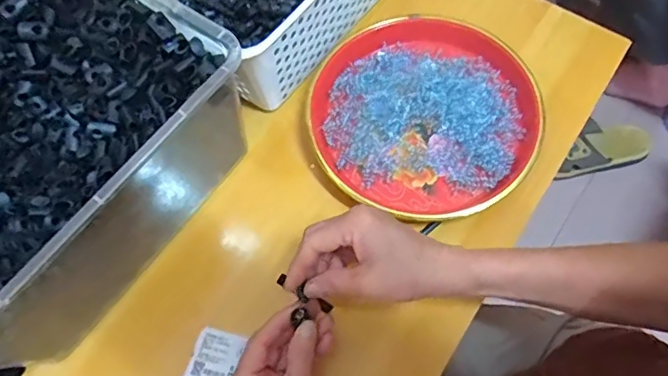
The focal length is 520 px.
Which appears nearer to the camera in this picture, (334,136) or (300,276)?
(300,276)

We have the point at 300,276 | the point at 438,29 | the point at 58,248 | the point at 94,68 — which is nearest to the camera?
the point at 58,248

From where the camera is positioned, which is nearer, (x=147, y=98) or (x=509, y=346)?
(x=147, y=98)

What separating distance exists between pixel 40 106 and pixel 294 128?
0.695 feet

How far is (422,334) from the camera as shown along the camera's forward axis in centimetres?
44.4

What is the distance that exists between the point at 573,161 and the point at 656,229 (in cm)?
28.0

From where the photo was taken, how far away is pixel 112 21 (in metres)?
0.43

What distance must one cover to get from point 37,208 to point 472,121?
364 mm

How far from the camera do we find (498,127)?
1.624ft

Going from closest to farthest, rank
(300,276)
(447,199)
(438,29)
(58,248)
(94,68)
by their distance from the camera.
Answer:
(58,248), (300,276), (94,68), (447,199), (438,29)

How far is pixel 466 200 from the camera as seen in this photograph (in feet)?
1.57

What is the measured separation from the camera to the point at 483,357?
0.50 meters

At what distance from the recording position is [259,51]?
0.44m

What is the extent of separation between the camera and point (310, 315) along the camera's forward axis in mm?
408

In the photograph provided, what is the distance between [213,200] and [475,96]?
277 mm

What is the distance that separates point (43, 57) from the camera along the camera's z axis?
43.6 centimetres

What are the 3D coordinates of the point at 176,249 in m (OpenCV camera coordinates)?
(-0.146, 0.058, 0.510)

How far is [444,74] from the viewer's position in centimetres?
52.0

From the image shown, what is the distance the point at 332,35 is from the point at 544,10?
25.0 cm

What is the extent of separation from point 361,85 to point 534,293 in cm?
26.8

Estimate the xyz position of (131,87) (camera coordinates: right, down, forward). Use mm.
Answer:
(-153, -77, 418)

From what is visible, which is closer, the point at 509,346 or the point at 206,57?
the point at 206,57

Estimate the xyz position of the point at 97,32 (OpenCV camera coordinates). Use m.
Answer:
(-0.183, -0.122, 0.430)
